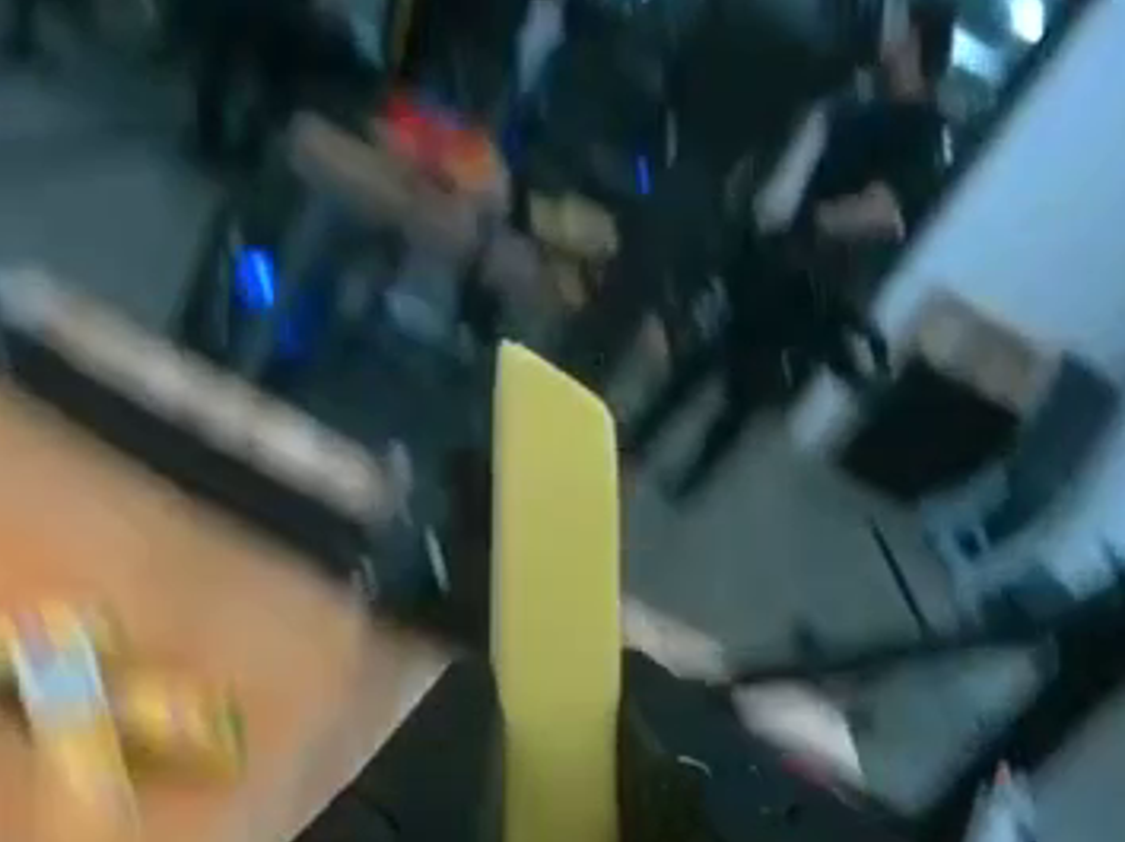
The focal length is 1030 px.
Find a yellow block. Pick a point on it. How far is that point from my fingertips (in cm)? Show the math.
Where the fingertips would meet: at (553, 701), depth: about 11.0 cm
Yellow block: at (554, 427), depth: about 10.7 cm
Ahead = object depth - fingertip depth = 10.7 - 11.0 = -0.3 cm
Right of the fingertips: about 0.0 cm
Down from the fingertips: about -2.9 cm
Total distance = sqrt(ahead^2 + right^2 + down^2) = sqrt((-0.3)^2 + 0.0^2 + (-2.9)^2) = 2.9 cm
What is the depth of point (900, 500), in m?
4.752
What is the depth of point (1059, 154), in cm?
417.1
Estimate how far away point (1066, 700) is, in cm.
62.7
